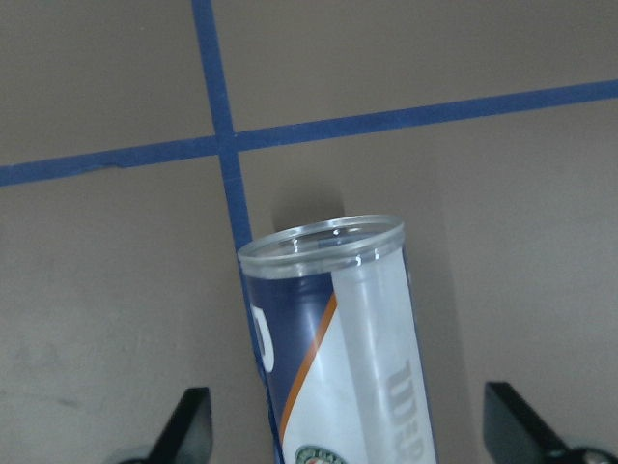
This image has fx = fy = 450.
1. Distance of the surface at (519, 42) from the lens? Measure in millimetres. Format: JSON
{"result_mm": 234}
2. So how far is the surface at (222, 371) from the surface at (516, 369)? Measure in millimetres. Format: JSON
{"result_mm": 167}
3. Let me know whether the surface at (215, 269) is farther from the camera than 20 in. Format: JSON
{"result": false}
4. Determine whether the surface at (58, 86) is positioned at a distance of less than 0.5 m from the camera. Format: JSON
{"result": true}
